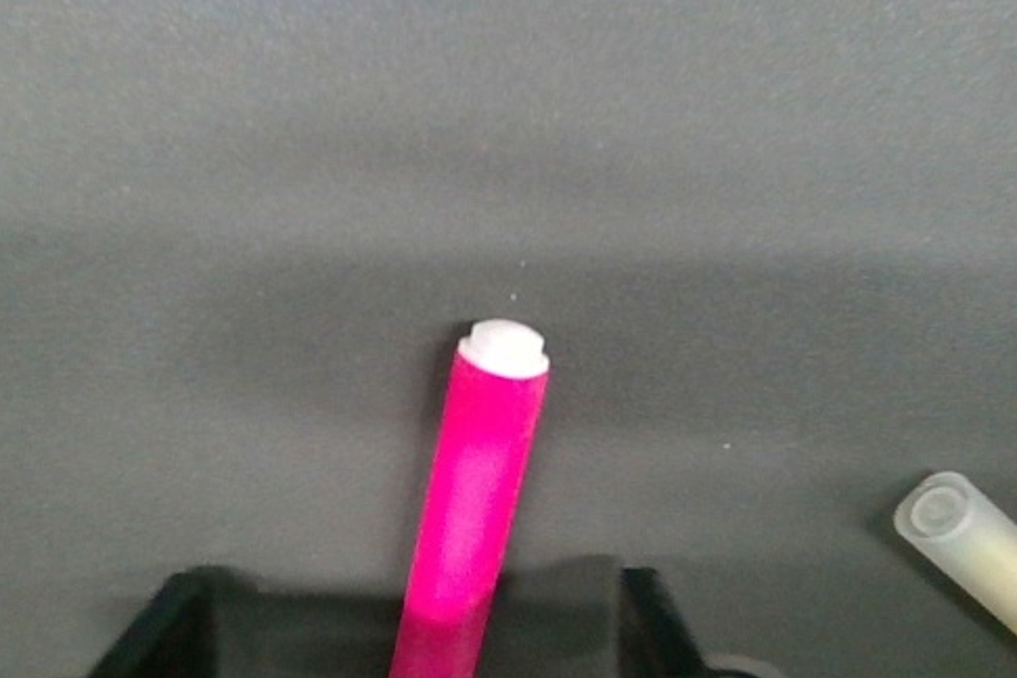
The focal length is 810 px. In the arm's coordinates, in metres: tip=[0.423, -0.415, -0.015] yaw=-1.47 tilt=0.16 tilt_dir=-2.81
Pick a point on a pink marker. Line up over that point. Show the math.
Pink marker: at (496, 386)
Going straight down, the gripper lands at: (418, 633)
Offset right in the image ≈ 0.015 m
Offset up in the image ≈ 0.060 m
Image right, in the arm's axes = (cos(yaw), sin(yaw)) = (cos(-1.47), sin(-1.47)) = (0.101, -0.995)
Image up, in the arm's axes = (-sin(yaw), cos(yaw)) = (0.995, 0.101)
Move = offset right * image right + offset up * image up = 0.015 * (0.101, -0.995) + 0.060 * (0.995, 0.101) = (0.061, -0.009) m
Target = tip + move = (0.423, -0.415) + (0.061, -0.009) = (0.484, -0.424) m
Length of the move = sqrt(0.061^2 + (-0.009)^2) = 0.062 m
Lined up before moving (within 0.02 m)? 0.062 >= 0.02, so no
